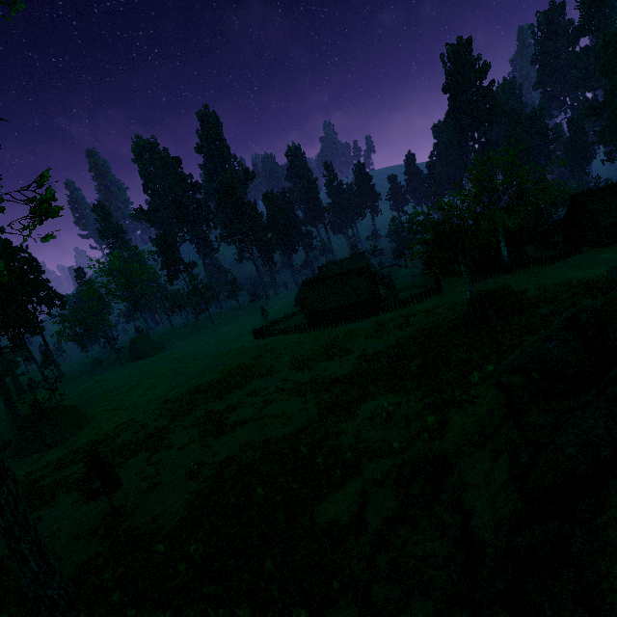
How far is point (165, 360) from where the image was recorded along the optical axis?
192 feet

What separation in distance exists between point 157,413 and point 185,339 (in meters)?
45.4

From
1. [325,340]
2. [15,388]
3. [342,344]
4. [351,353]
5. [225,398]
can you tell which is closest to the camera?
[225,398]

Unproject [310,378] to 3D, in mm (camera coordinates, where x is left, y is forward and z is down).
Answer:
(-219, 28016, 6347)

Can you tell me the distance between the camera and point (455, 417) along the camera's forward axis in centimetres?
861

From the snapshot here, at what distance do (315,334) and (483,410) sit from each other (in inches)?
1293

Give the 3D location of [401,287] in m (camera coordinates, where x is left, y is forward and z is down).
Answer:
(-18.71, 62.03, -4.17)

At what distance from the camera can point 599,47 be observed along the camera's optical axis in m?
71.6

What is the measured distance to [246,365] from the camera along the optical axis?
36938 mm

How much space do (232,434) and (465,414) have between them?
1670 centimetres

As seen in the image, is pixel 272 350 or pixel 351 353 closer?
pixel 351 353

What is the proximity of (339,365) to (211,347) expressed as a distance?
37.8 m

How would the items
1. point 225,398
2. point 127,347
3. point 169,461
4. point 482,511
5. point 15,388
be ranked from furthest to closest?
point 127,347
point 15,388
point 225,398
point 169,461
point 482,511

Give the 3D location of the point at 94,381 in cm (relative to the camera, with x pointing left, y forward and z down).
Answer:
(3997, 5775, 1363)

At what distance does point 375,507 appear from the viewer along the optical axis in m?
8.14

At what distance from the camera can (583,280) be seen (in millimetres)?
29453

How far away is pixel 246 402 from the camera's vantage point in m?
26.5

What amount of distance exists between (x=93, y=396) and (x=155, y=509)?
1604 inches

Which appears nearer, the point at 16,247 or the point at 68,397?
the point at 68,397

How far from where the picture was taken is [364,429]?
13125 mm

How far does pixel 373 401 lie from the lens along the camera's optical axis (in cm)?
1587

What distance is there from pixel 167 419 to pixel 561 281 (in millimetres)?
41109

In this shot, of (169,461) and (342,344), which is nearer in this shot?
(169,461)
